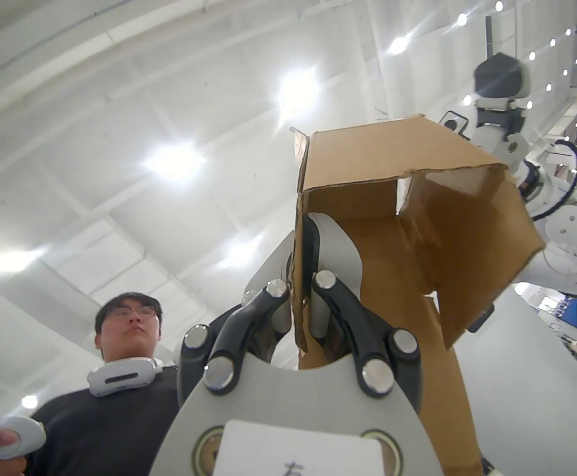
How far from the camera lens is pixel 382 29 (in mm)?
3417

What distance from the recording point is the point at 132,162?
10.694ft

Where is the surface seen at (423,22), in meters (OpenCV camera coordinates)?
(2.158, -3.529, 3.505)

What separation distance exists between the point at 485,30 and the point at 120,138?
680.1cm

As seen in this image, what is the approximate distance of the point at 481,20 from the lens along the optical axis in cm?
369.7

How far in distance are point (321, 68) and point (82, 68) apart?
361.5cm

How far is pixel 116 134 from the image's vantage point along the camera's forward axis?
121.02 inches

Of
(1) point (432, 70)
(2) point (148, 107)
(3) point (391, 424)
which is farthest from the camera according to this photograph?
(1) point (432, 70)

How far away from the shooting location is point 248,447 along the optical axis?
0.04 meters

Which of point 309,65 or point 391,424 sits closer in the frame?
point 391,424

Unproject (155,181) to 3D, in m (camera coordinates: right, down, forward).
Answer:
(-2.364, -0.750, 3.457)

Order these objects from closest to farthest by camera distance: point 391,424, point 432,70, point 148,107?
point 391,424 < point 148,107 < point 432,70

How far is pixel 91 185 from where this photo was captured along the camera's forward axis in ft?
10.49

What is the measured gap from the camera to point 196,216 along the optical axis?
3.87 metres

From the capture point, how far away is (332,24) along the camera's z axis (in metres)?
3.33

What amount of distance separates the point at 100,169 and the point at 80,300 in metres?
2.60

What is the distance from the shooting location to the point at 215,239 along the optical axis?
161.65 inches

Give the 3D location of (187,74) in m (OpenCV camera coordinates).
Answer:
(-1.682, -2.312, 3.110)

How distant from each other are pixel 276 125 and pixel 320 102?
2.792 ft

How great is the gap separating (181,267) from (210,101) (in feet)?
9.97

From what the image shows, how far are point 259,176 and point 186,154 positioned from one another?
1260 millimetres

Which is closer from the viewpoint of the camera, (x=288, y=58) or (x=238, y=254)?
(x=288, y=58)

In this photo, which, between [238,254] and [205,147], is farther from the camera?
[238,254]
